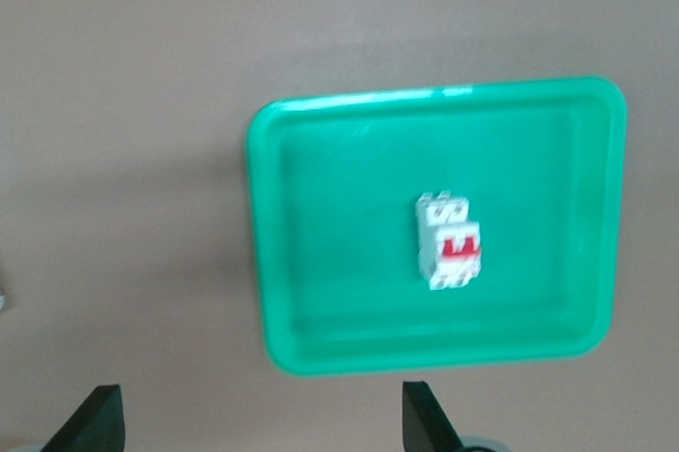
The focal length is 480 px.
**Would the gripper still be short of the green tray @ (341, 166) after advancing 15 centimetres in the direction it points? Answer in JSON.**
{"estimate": true}

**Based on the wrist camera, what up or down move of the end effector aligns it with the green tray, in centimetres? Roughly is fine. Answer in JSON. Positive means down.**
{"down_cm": -7}

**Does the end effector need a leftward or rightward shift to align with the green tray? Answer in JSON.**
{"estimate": "right"}

